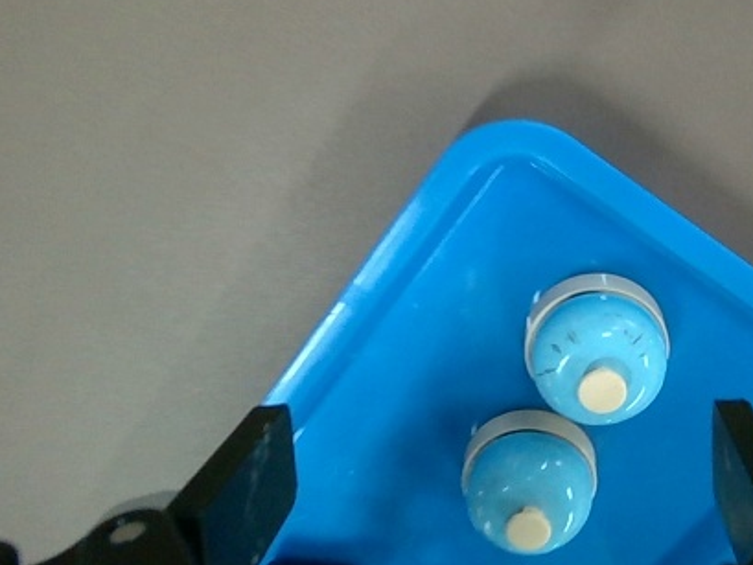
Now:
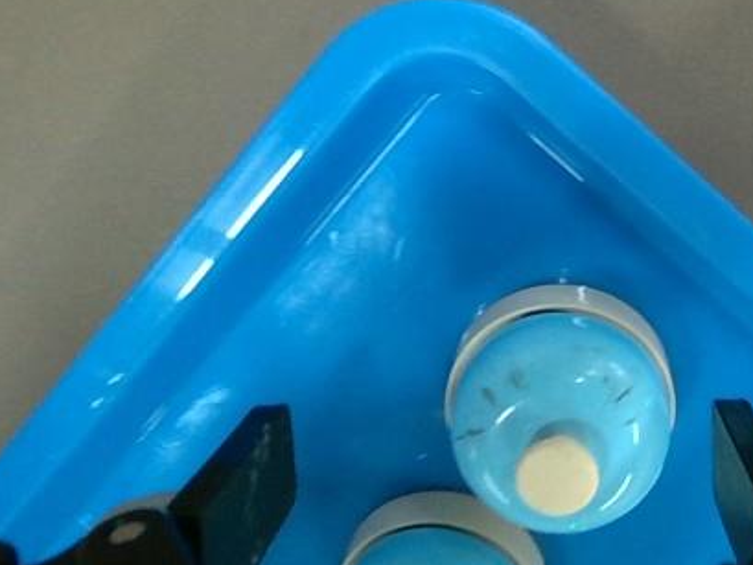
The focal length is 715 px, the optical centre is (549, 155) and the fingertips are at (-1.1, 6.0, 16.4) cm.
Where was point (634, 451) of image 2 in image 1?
[646, 372]
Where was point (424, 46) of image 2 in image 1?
[501, 151]
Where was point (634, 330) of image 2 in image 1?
[638, 298]
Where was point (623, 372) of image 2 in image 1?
[635, 326]
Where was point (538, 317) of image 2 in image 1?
[579, 297]
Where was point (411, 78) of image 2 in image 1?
[490, 166]
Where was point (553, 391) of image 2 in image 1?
[594, 342]
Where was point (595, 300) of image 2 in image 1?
[613, 282]
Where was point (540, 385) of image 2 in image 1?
[586, 339]
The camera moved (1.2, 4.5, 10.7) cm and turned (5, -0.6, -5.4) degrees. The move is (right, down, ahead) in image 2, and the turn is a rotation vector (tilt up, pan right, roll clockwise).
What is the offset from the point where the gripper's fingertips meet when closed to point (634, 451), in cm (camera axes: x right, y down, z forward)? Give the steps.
In image 1: (646, 372)
Lens distortion: small
Corrected for the turn = (646, 372) rotated by (-5, 0.6, 5.4) degrees = (632, 451)
Disparity in x = 632 - 634 = -2 px, too small to triangulate
Depth by eye ≈ 17.5 cm
Right of the camera = (x - centre x) · depth / focal length = (634 - 549) · 17.5 / 715 = 2.1 cm
Down from the camera = (y - centre y) · depth / focal length = (451 - 155) · 17.5 / 715 = 7.2 cm
From the fingertips = (right, down, depth) - fingertips = (2.1, 7.2, 17.5) - (-1.1, 6.0, 16.4) = (3.2, 1.2, 1.1) cm
Between the fingers? maybe
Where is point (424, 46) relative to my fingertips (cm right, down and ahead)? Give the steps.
In image 1: (501, 151)
Lens distortion: small
Corrected for the turn = (501, 151) rotated by (-5, 0.6, 5.4) degrees = (506, 209)
Disparity in y = 209 - 46 = 163 px
Pixels from centre = 209 - 155 = 54 px
Depth = (focal length · move down - pixels from centre · move ahead) / disparity = (715 · 4.5 - 54 · 10.7) / 163 = (3217.5 - 577.8) / 163 = 2639.7 / 163 = 16.2 cm
Right of the camera = (x - centre x) · depth / focal length = (424 - 549) · 16.2 / 715 = -2.8 cm
Down from the camera = (y - centre y) · depth / focal length = (46 - 155) · 16.2 / 715 = -2.5 cm
From the fingertips = (right, down, depth) - fingertips = (-2.8, -2.5, 16.2) - (-1.1, 6.0, 16.4) = (-1.7, -8.5, -0.2) cm
Between the fingers? no
